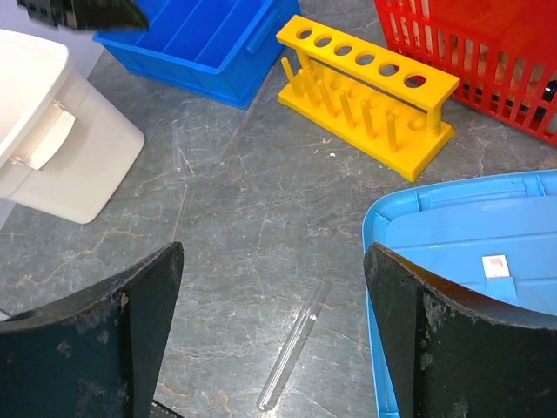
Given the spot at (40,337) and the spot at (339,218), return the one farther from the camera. Probably the spot at (339,218).
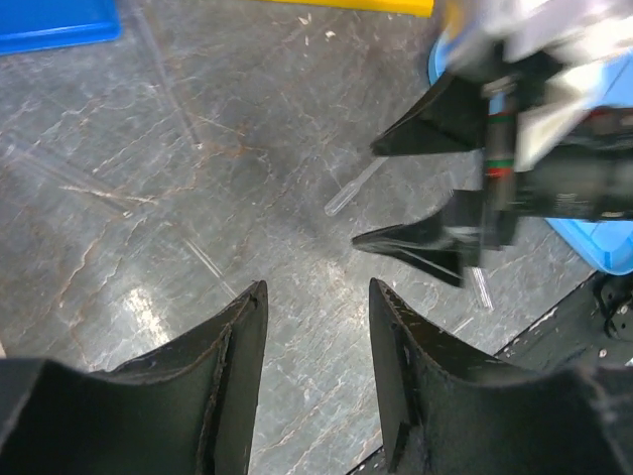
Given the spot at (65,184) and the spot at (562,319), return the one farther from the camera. Probably the spot at (562,319).
